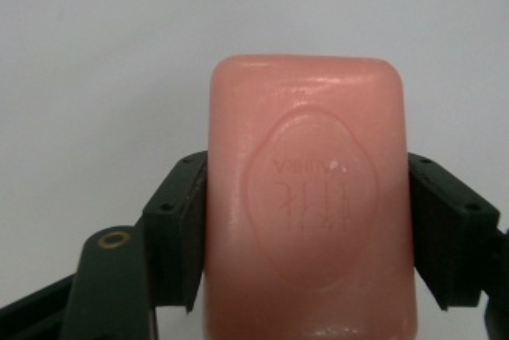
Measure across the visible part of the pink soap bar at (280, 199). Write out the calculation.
True size ≈ 4.9 cm
Endpoints: (208, 199), (407, 199)
Size in the image = 407 − 208 = 199 px
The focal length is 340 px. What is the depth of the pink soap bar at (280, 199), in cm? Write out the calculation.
Depth = focal length × true size / size in the image = 340 × 4.9 / 199 = 8.4 cm
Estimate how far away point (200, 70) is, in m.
0.173
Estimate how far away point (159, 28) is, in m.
0.179
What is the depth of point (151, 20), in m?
0.180
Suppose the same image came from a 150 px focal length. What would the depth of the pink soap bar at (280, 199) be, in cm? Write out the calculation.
Depth = focal length × true size / size in the image = 150 × 4.9 / 199 = 3.7 cm
